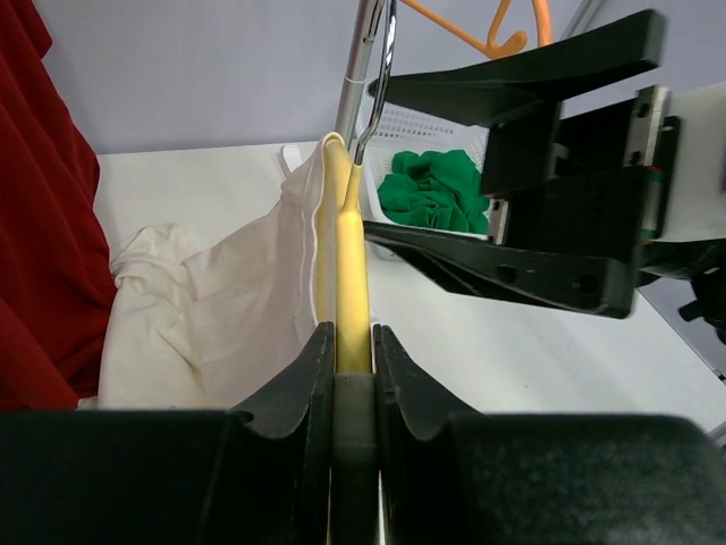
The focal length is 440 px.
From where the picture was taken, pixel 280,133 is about 0.770 m away.
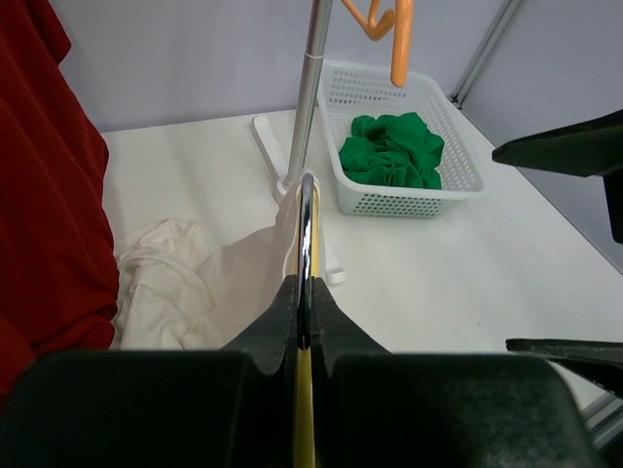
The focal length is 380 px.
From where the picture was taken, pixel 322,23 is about 0.412 m away.
